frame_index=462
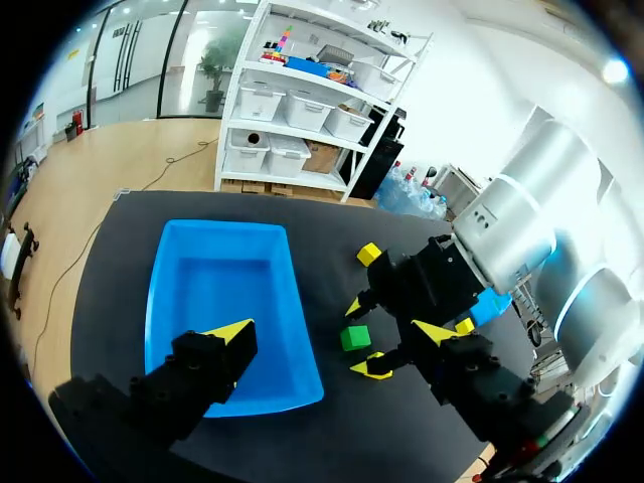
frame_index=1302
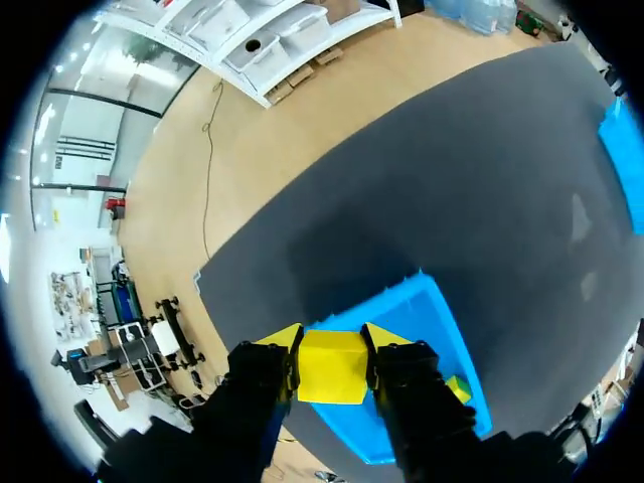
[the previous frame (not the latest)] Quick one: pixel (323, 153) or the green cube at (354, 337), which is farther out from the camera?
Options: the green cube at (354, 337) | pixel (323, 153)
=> pixel (323, 153)
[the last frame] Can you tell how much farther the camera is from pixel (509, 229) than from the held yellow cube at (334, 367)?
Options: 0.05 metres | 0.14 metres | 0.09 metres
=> 0.09 metres
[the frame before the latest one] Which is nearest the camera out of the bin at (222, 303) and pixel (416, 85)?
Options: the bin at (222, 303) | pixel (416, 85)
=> the bin at (222, 303)
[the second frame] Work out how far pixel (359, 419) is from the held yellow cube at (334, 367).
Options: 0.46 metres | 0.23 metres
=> 0.23 metres
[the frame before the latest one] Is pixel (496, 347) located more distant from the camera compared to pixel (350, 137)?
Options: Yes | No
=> No
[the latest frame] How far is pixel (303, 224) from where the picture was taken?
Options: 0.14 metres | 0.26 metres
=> 0.26 metres
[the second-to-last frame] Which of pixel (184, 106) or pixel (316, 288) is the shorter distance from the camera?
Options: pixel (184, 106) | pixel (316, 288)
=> pixel (316, 288)
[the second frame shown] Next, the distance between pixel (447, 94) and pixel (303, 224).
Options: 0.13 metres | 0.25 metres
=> 0.25 metres
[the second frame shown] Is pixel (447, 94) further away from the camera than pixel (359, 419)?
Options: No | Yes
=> No
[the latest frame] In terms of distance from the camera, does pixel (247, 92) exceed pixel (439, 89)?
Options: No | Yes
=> Yes
